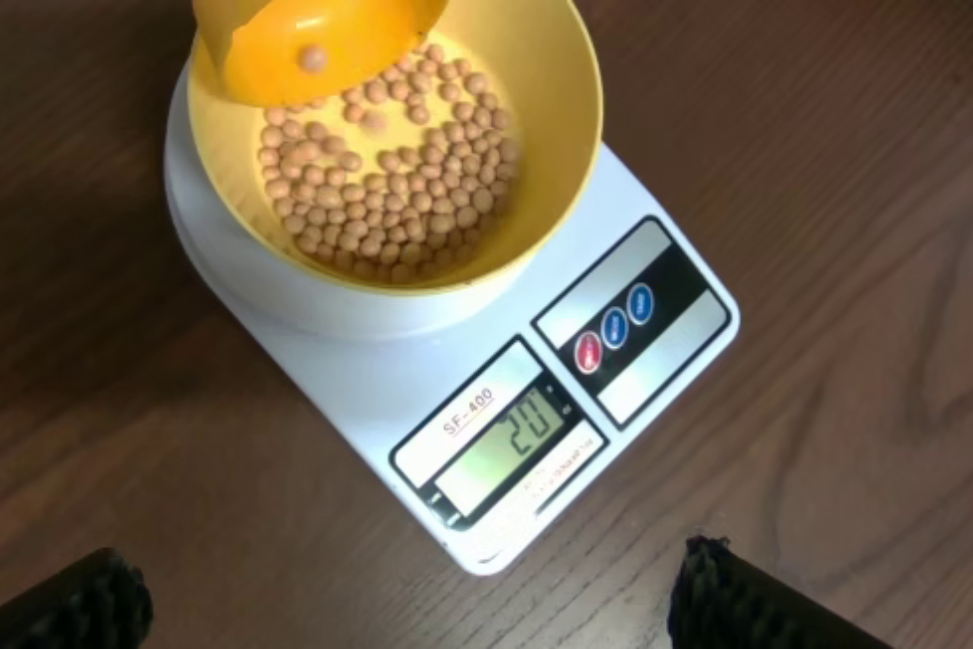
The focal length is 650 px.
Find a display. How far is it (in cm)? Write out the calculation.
Pixel: (530, 425)
Edges: (451, 500), (550, 402)
Span in the image = √((550 - 451)² + (500 - 402)²) = 139 px
Physical span ≈ 5.2 cm
Distance = focal length × physical span / span in the image = 650 × 5.2 / 139 = 24.3 cm
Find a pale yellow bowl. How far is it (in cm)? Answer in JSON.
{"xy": [520, 38], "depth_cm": 21.2}
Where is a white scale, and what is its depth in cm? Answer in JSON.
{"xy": [484, 409], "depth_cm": 24.0}
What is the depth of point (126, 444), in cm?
24.6
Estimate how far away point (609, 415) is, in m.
0.249
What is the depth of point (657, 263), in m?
0.254
